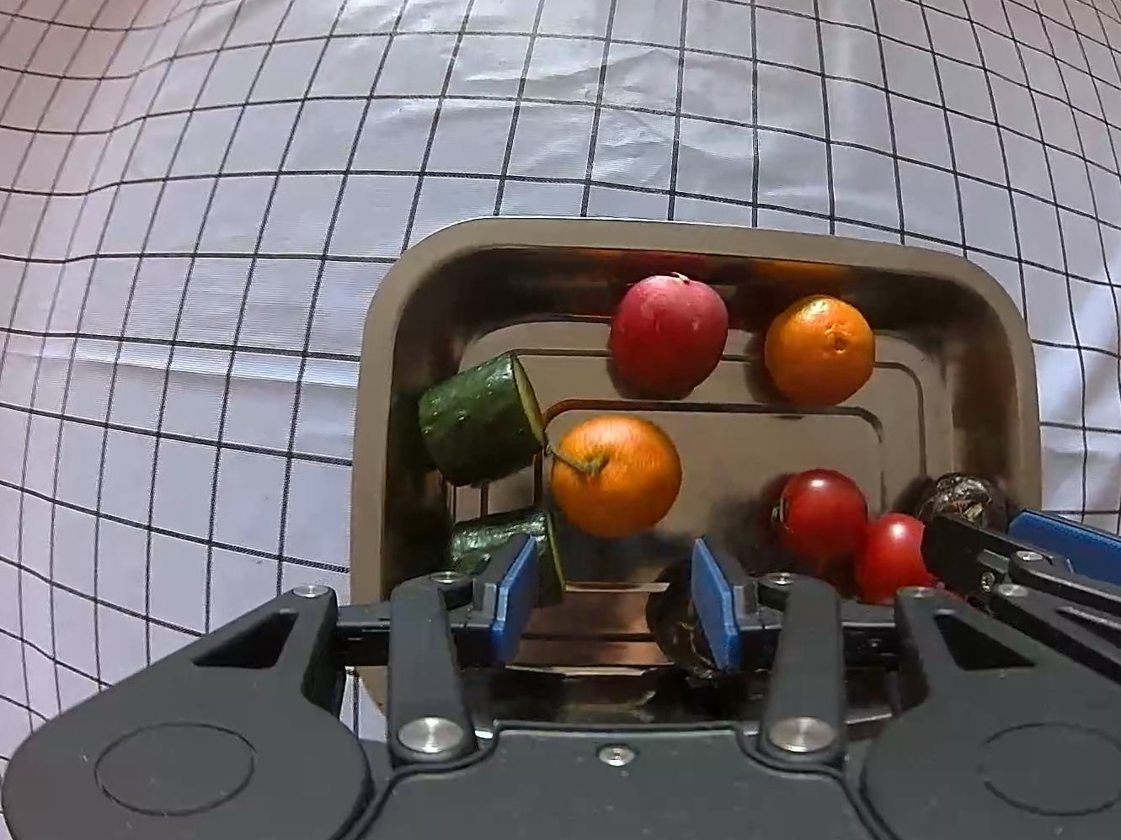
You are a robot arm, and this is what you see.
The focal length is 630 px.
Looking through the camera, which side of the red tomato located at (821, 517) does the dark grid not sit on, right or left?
right

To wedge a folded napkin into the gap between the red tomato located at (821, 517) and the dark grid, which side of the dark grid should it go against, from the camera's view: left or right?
right

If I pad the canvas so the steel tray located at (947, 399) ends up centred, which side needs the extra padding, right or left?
right

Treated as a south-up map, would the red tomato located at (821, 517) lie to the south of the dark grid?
no

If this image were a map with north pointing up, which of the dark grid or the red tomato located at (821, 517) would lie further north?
the dark grid

